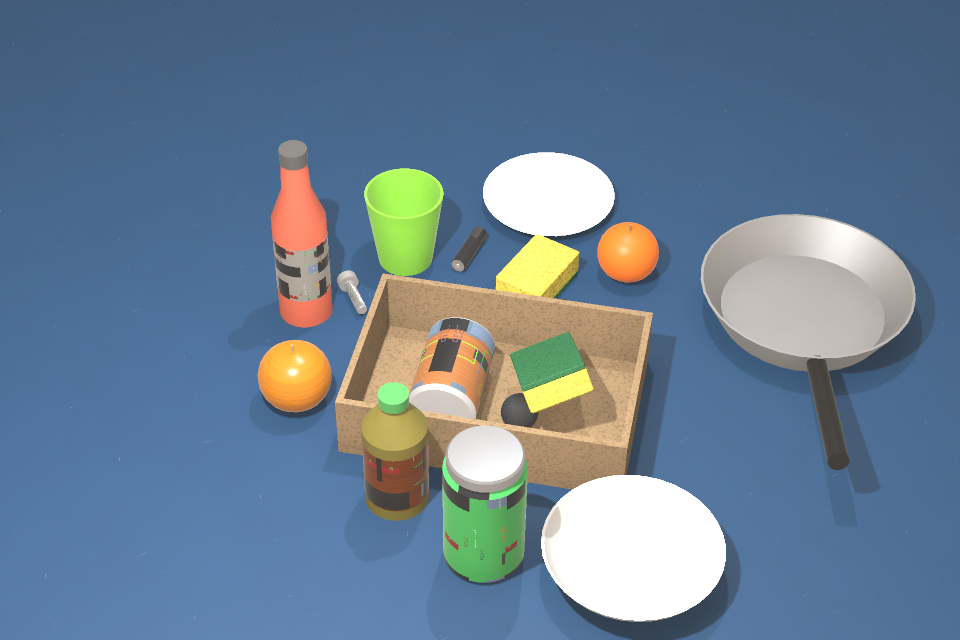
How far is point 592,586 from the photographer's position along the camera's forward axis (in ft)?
5.369

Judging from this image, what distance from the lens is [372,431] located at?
163.1 centimetres

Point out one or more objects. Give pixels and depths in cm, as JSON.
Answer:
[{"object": "sponge", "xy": [540, 269], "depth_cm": 192.0}, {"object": "bottle", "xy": [395, 455], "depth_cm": 163.1}]

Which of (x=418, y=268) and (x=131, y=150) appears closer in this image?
(x=418, y=268)

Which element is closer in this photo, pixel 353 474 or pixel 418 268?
pixel 353 474

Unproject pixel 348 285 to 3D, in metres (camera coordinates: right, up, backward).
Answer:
(-0.151, 0.040, -1.928)

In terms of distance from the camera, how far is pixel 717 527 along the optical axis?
1648mm

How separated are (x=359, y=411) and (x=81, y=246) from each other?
0.483 metres

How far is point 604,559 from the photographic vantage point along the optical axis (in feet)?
5.449

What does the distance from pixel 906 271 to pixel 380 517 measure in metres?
0.671

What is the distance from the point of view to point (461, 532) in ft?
5.228

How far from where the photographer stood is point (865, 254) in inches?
77.10

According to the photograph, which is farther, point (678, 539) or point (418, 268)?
point (418, 268)

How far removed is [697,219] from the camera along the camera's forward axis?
6.701 feet

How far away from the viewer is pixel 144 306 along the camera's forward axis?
6.308 feet

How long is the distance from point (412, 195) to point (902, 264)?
22.39 inches

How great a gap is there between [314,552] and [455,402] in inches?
8.37

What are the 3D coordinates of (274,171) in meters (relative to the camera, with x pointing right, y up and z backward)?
(-0.257, 0.185, -2.102)
